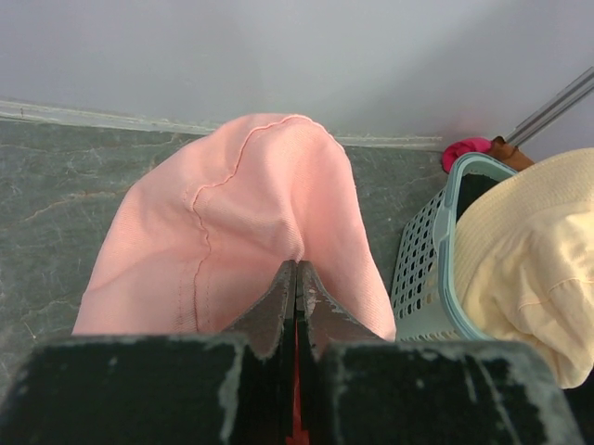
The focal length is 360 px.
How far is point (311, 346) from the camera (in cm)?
6.8
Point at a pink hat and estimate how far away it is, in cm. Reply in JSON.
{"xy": [475, 144], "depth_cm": 71.2}
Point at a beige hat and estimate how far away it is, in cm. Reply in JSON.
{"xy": [524, 238], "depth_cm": 36.8}
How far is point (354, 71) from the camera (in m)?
0.54
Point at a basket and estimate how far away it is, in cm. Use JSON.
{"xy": [428, 310], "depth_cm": 45.1}
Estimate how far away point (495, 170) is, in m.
0.53
